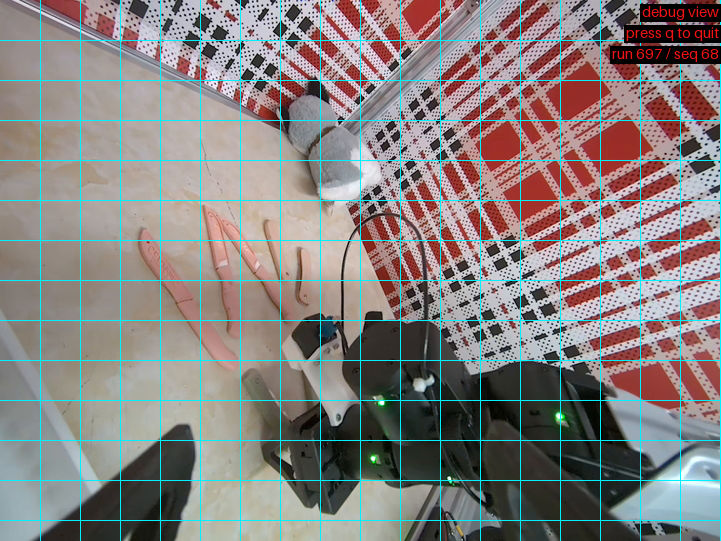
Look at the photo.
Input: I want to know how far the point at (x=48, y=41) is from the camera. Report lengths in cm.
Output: ~31cm
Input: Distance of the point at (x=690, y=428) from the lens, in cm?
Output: ~22cm
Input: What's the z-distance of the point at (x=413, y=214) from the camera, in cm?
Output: ~74cm
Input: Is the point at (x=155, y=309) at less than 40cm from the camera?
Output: yes
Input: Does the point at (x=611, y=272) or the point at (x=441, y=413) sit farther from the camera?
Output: the point at (x=611, y=272)
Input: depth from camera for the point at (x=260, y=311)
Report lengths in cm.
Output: ~40cm
